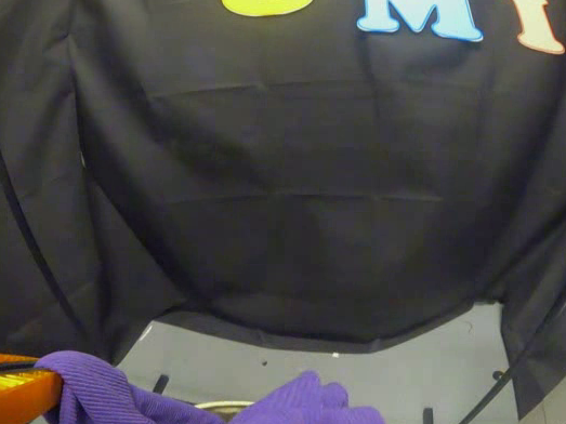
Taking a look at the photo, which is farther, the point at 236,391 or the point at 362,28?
the point at 236,391

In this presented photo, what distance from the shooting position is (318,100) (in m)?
0.86

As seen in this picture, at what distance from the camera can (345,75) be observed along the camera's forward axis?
32.46 inches

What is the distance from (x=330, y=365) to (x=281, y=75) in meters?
1.09

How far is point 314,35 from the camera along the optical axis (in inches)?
30.80

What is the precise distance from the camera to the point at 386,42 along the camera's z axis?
2.523 feet

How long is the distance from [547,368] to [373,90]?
1.06m

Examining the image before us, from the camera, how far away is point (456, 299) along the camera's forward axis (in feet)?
3.61

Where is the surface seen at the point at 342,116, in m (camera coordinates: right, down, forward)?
(0.151, -0.290, 0.871)

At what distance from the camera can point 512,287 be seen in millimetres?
1040

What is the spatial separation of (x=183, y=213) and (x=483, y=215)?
0.91 meters

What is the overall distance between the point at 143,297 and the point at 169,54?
3.103 feet

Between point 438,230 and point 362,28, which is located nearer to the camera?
point 362,28

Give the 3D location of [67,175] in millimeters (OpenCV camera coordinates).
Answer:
(-654, -161, 919)

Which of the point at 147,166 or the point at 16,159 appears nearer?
the point at 16,159

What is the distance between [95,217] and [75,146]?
0.919 ft

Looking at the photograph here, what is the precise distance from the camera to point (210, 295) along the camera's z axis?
1174mm

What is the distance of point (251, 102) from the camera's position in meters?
0.88

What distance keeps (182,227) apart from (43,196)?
1.494 ft

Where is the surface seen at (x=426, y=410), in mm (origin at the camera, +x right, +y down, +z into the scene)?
(483, 712, 886)

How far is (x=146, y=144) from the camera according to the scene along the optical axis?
3.095 ft
